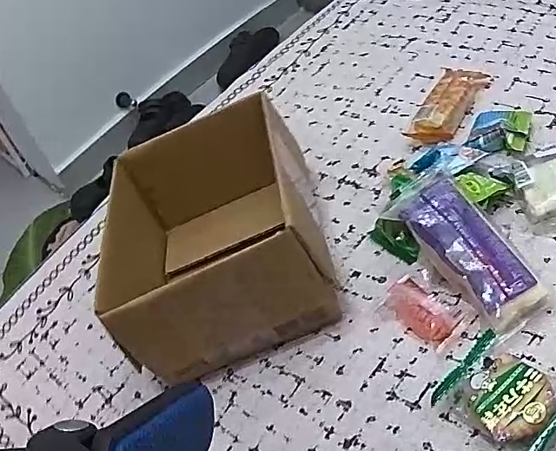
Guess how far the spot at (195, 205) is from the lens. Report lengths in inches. Looks like 25.0 in.
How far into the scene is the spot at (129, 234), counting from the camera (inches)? 21.9 in.
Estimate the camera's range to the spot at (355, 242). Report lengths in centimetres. The depth is 53.3 cm.
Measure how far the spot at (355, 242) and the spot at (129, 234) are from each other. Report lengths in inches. Straight line: 7.7 in.
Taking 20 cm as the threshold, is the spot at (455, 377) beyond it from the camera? yes
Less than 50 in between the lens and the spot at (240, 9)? no
